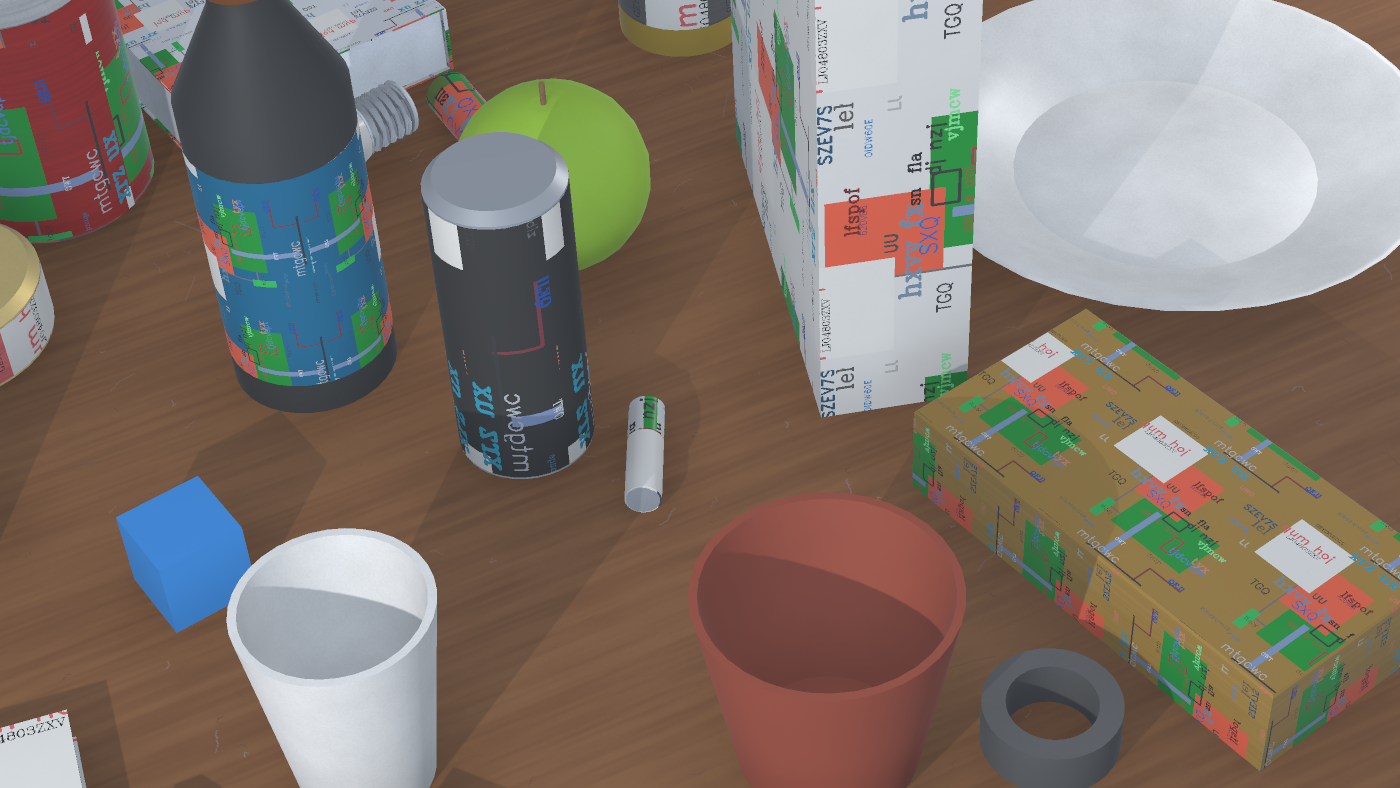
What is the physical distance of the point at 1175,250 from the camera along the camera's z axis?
3.403 ft

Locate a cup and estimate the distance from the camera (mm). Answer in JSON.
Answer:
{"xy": [827, 631], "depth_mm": 869}

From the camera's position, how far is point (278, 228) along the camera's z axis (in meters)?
0.93

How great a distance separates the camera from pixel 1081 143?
1.09 metres

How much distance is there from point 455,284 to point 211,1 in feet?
0.43

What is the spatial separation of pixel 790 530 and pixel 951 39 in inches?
7.08

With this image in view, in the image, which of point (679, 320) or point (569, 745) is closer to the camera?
point (569, 745)

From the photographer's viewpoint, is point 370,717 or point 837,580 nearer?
point 370,717

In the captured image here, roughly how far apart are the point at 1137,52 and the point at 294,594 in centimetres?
49.7

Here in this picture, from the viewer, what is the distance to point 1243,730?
0.84 m

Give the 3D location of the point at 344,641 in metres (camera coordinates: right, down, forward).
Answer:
(-0.122, 0.085, 0.856)

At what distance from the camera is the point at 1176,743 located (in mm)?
857

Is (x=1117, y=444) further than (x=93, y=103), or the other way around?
(x=93, y=103)

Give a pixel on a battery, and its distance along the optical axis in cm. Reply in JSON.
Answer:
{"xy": [645, 454], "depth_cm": 95.0}

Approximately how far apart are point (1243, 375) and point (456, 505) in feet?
1.03

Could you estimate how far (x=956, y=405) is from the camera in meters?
0.92

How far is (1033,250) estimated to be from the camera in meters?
1.03

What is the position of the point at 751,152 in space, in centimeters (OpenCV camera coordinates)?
(2.2, -10.3, 106.7)

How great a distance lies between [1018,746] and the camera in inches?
32.88
